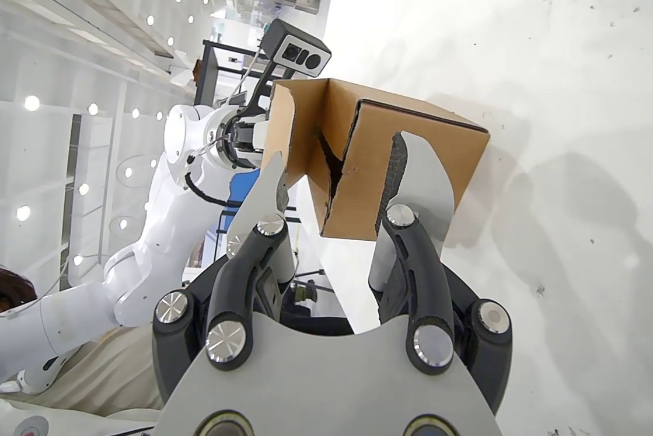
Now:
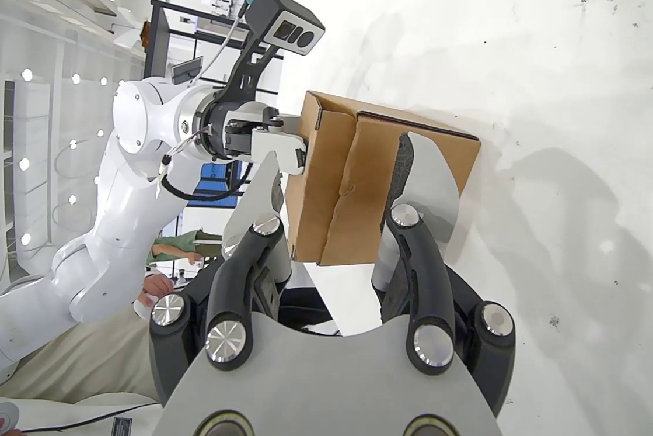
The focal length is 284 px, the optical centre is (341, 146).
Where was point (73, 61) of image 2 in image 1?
[134, 97]
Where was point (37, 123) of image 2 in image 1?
[98, 152]
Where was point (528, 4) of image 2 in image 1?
[508, 6]
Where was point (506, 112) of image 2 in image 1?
[493, 102]
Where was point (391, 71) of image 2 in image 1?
[402, 82]
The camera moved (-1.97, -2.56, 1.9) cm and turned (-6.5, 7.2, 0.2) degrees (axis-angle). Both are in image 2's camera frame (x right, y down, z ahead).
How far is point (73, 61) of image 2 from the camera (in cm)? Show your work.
Match in image 1: (134, 97)
Lens distortion: too large to triangulate
Depth by eye ~ 409.7 cm
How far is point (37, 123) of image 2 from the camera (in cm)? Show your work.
Match in image 1: (98, 152)
Lens distortion: too large to triangulate
Depth by eye ~ 361.0 cm
